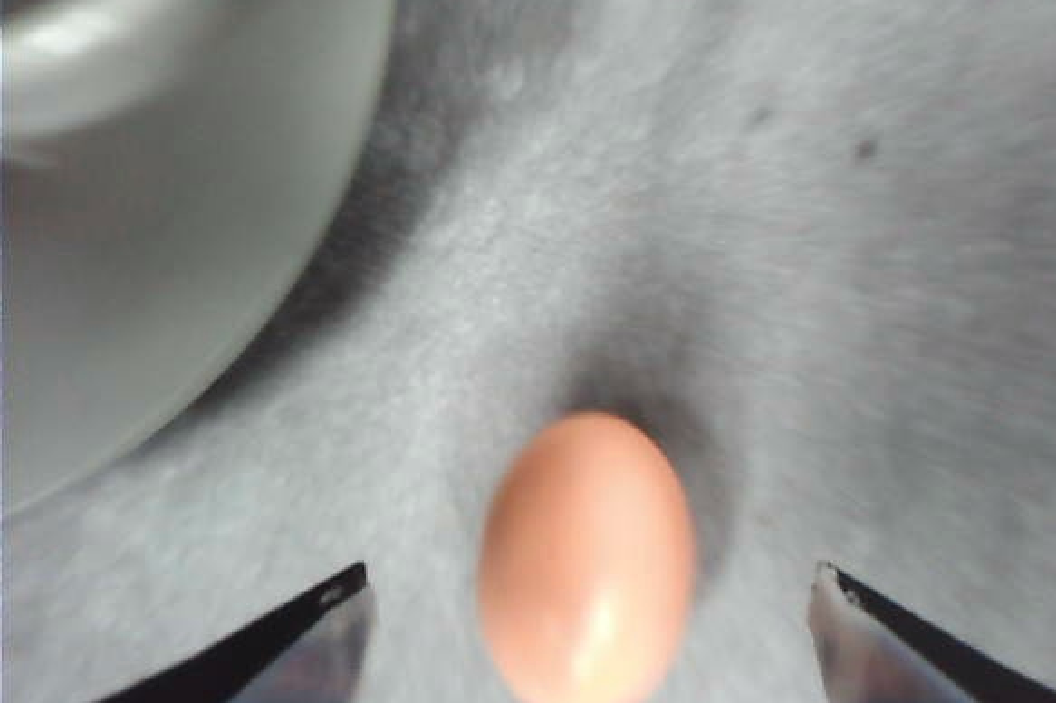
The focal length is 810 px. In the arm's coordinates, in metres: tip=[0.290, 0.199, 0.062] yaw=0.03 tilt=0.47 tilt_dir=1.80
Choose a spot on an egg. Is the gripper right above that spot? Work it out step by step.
Egg: at (587, 568)
Spot straight below the gripper: (601, 574)
Error right in the picture ≈ -0.003 m
Error up in the picture ≈ 0.001 m
Picture right, in the arm's axes = (cos(yaw), sin(yaw)) = (cos(0.03), sin(0.03)) = (1.000, 0.030)
Picture up, in the arm's axes = (-sin(yaw), cos(yaw)) = (-0.030, 1.000)
Move = error right · picture right + error up · picture up = -0.003 · (1.000, 0.030) + 0.001 · (-0.030, 1.000) = (-0.003, 0.001) m
Target = tip + move = (0.290, 0.199) + (-0.003, 0.001) = (0.287, 0.200) m
Length of the move = √((-0.003)² + 0.001²) = 0.003 m
Lined up (within 0.02 m)? 0.003 < 0.02, so yes
